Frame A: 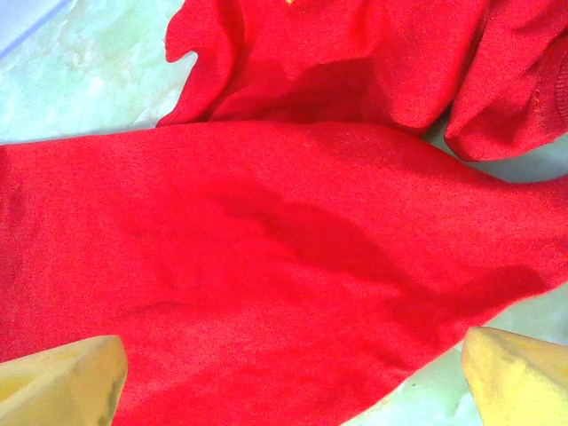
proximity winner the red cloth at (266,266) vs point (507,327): Point (507,327).
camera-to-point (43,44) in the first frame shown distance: 35.4 centimeters.
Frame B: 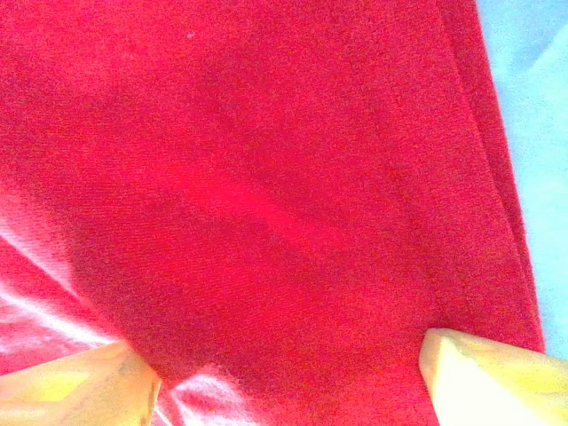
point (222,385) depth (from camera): 8.9 centimeters.
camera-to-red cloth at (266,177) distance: 8.0 centimeters.
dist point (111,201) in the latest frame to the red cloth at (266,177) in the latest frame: 3.5 centimeters.
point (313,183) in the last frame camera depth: 8.0 centimeters.
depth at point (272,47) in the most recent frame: 7.2 centimeters.
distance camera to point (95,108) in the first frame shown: 30.5 centimeters.
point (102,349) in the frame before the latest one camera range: 8.5 centimeters.
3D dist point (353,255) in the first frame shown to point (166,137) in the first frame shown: 15.5 centimeters.
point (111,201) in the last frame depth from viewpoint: 7.7 centimeters.
